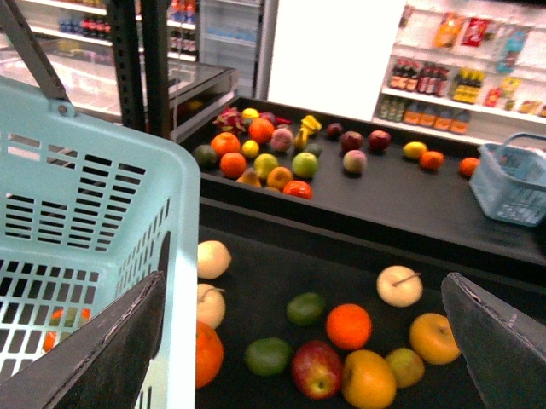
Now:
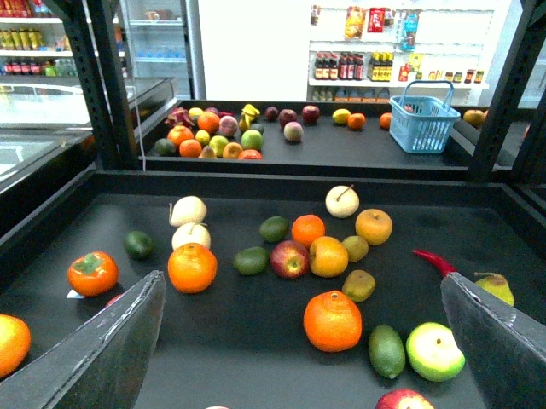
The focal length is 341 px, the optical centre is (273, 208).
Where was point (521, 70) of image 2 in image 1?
out of view
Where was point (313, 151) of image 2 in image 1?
[373, 192]
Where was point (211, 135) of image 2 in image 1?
[260, 148]
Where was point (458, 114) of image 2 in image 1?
out of view
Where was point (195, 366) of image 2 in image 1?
out of view
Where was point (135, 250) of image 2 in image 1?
hidden
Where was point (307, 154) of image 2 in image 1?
[366, 196]
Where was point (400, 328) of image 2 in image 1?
out of view
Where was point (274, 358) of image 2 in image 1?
out of view
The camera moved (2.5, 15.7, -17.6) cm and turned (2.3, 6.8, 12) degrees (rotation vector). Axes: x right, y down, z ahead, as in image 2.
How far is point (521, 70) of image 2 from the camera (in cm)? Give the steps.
Same point in image 1: out of view, so can't triangulate
Depth ≈ 81.1 cm
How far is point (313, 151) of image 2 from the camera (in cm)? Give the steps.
Same point in image 1: (373, 192)
Lens distortion: small
With the camera's turn undone = (373, 192) rotated by (-2.3, -6.8, -12) degrees = (327, 190)
Disparity in y = 190 − 151 = 39 px
Pixels from centre = 190 − 208 = -18 px
Depth = (focal length × move down − pixels from centre × move ahead) / disparity = (341 × 15.7 − (-18) × (-17.6)) / 39 = (5353.7 − 316.8) / 39 = 5036.9 / 39 = 129.2 cm
